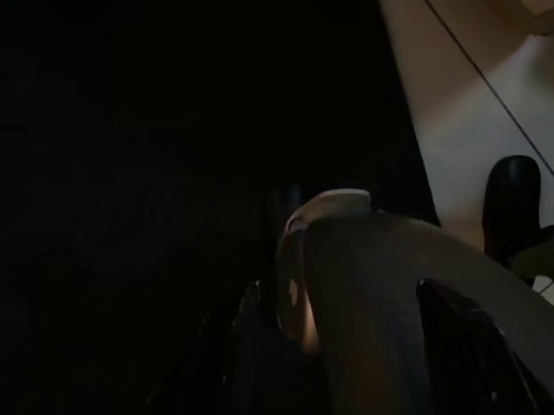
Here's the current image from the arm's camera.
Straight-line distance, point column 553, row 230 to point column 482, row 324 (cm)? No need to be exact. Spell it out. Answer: Forty-seven centimetres.
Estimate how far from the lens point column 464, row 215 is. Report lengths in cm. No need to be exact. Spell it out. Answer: Sixty-five centimetres.
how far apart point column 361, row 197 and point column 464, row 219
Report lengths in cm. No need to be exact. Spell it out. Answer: Thirty-six centimetres.
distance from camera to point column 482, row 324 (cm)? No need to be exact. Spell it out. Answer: Eight centimetres.
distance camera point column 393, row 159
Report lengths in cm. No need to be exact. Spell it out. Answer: Sixty-three centimetres.
